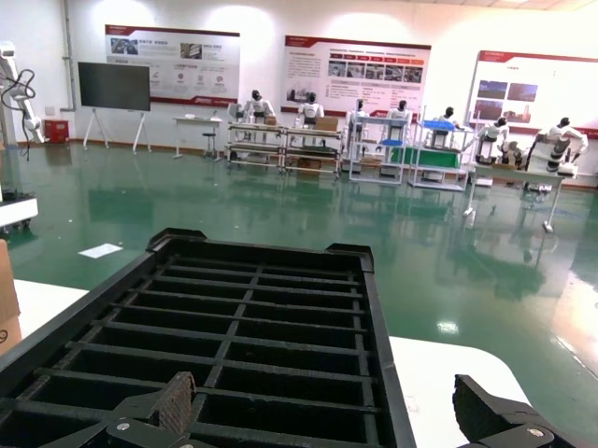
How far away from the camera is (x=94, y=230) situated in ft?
10.061

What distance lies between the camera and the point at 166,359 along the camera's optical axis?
1.114 ft

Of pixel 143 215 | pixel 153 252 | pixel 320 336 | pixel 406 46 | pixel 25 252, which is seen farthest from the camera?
pixel 406 46

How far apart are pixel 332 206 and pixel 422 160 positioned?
7.872 ft

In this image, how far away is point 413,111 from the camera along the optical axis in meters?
6.560

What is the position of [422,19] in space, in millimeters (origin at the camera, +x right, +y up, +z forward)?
(2083, 3552, 6208)

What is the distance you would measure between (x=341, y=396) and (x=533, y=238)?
444.0 centimetres

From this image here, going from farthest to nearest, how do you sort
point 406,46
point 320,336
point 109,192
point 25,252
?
point 406,46, point 109,192, point 25,252, point 320,336

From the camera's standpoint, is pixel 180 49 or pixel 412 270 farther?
pixel 180 49

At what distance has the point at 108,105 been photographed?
258.00 inches

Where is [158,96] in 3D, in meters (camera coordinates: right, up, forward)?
(-2.666, 2.427, 6.802)

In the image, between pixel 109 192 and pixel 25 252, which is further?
pixel 109 192

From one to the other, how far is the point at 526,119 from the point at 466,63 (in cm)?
146.7

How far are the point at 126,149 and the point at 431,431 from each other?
7748 millimetres

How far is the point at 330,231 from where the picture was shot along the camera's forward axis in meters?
3.566

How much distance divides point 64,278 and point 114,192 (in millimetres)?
2206

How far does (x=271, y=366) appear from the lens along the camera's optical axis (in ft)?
1.126

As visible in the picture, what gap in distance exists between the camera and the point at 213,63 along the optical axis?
6603mm

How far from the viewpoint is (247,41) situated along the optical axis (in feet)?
21.316

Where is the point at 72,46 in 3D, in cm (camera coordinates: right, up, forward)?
(-422.3, 333.2, 668.3)

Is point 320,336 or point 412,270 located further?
point 412,270

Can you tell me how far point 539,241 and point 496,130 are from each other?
9.824ft

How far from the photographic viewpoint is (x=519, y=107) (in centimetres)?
638.8
